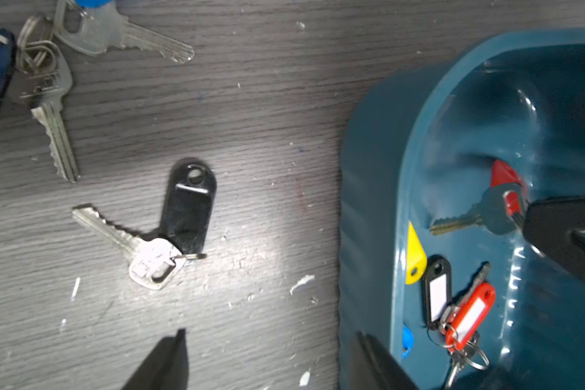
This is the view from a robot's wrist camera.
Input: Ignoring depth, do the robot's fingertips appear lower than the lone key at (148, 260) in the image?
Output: Yes.
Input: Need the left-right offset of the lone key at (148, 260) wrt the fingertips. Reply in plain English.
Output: Maybe 5.2 cm left.
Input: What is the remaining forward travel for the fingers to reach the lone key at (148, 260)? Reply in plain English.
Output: 5.9 cm.
